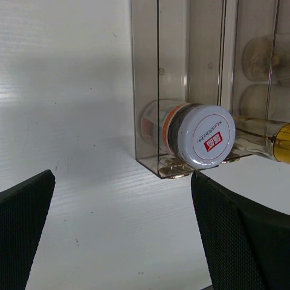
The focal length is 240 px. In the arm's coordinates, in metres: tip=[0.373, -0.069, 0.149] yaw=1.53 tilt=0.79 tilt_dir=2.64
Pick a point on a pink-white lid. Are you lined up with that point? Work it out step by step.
Pink-white lid: pixel (206, 136)
Where the gripper would land if it went straight down: (78, 140)
Gap right in the image ≈ 0.100 m
Gap up in the image ≈ 0.013 m
Image right, in the arm's axes = (cos(yaw), sin(yaw)) = (cos(1.53), sin(1.53)) = (0.041, 0.999)
Image up, in the arm's axes = (-sin(yaw), cos(yaw)) = (-0.999, 0.041)
Move = gap right * image right + gap up * image up = 0.100 * (0.041, 0.999) + 0.013 * (-0.999, 0.041) = (-0.009, 0.100) m
Goal = tip + move = (0.373, -0.069) + (-0.009, 0.100) = (0.364, 0.031) m
Length of the move = sqrt((-0.009)^2 + 0.100^2) = 0.100 m
Lined up (within 0.02 m)? 0.100 >= 0.02, so no
